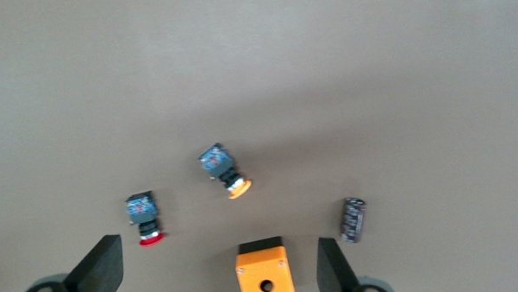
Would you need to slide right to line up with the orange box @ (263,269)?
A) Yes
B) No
A)
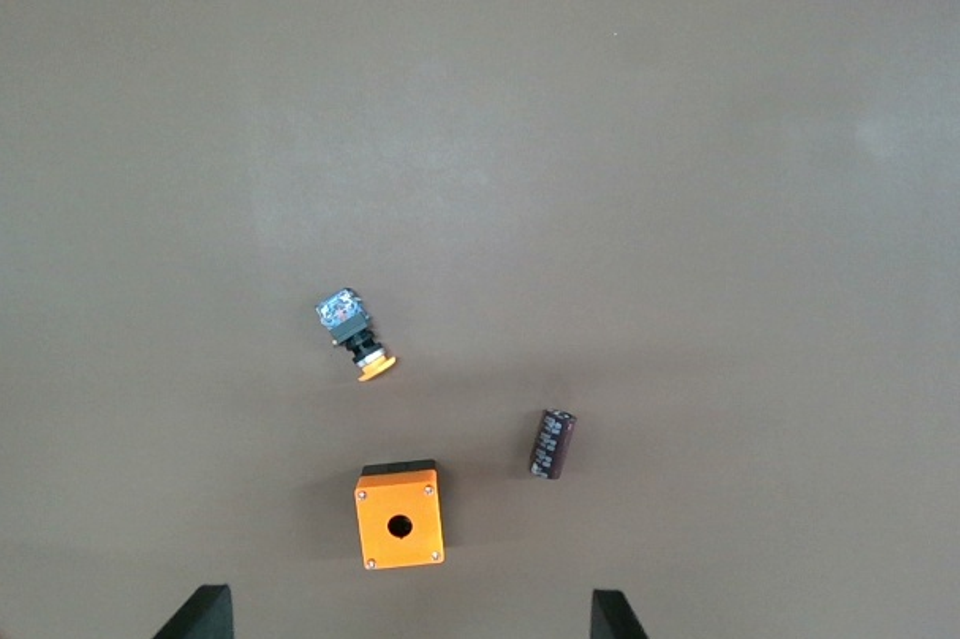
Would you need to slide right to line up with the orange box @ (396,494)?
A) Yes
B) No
B)
